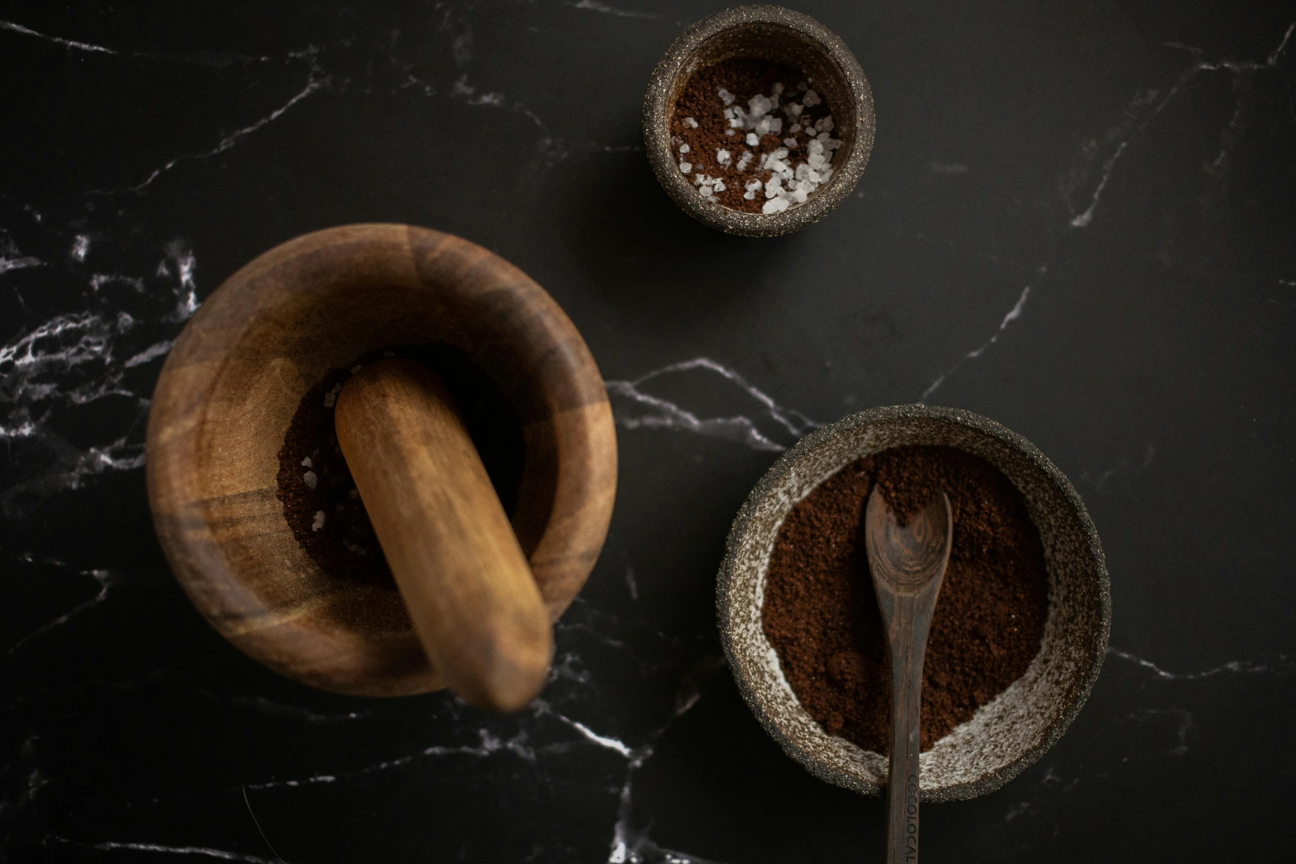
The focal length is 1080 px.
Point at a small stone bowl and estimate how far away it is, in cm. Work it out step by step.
Location: (1016, 705)
Edges: (740, 510), (1086, 690)
Span in pixels = √((1086 - 740)² + (690 - 510)²) = 390 px
Real span ≈ 12.9 cm
Distance = focal length · real span / span in pixels = 1080 · 12.9 / 390 = 35.7 cm
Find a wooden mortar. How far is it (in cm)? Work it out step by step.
Location: (263, 395)
Edges: (182, 582), (551, 298)
Span in pixels = √((551 - 182)² + (582 - 298)²) = 466 px
Real span ≈ 12.3 cm
Distance = focal length · real span / span in pixels = 1080 · 12.3 / 466 = 28.5 cm
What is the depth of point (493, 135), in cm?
39.9
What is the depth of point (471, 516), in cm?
27.1
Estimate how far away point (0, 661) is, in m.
0.397
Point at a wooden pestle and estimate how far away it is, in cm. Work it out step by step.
Location: (443, 534)
Edges: (371, 365), (519, 707)
Span in pixels = √((519 - 371)² + (707 - 365)²) = 373 px
Real span ≈ 9.3 cm
Distance = focal length · real span / span in pixels = 1080 · 9.3 / 373 = 26.9 cm
